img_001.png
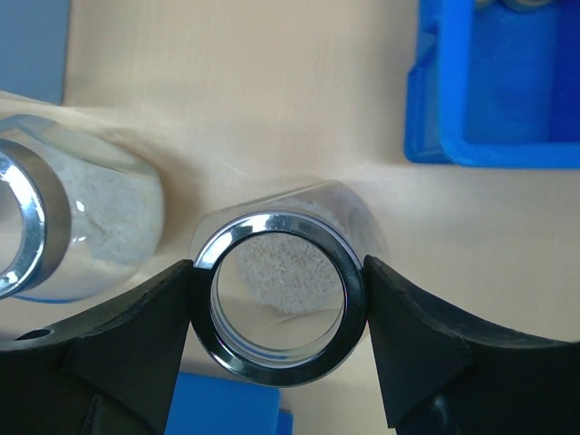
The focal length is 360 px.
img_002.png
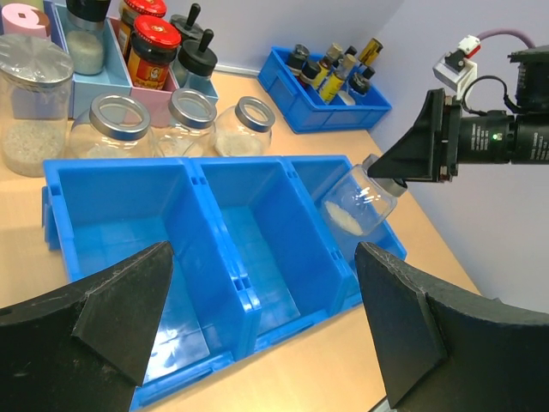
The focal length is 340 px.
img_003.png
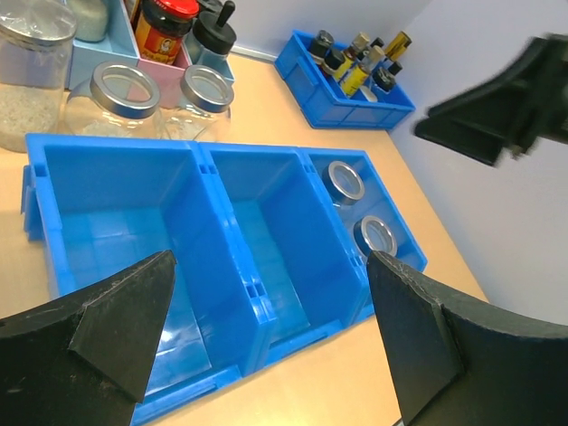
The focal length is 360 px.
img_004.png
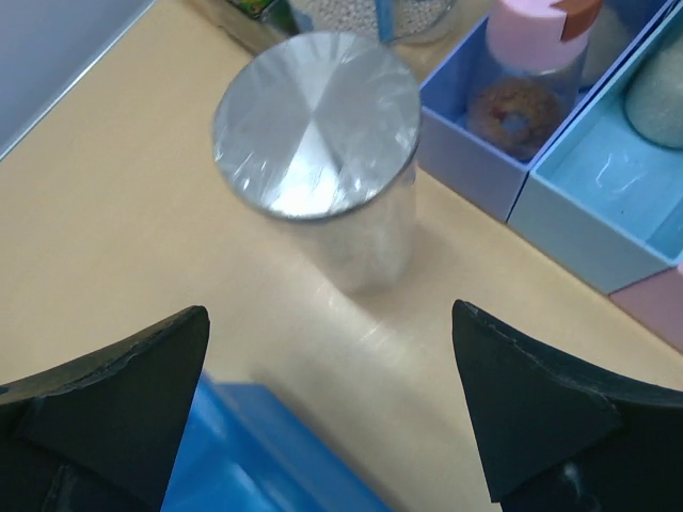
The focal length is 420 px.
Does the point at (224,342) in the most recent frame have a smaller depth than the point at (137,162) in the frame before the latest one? yes
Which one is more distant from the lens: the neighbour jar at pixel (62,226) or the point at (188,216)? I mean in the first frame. point at (188,216)
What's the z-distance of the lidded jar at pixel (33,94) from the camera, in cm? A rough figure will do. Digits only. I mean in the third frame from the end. 32
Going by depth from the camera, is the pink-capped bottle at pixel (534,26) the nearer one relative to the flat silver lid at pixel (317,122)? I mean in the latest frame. no
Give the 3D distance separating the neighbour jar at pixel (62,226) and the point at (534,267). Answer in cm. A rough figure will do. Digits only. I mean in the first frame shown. 27
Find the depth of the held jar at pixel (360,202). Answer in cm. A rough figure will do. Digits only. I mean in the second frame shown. 44
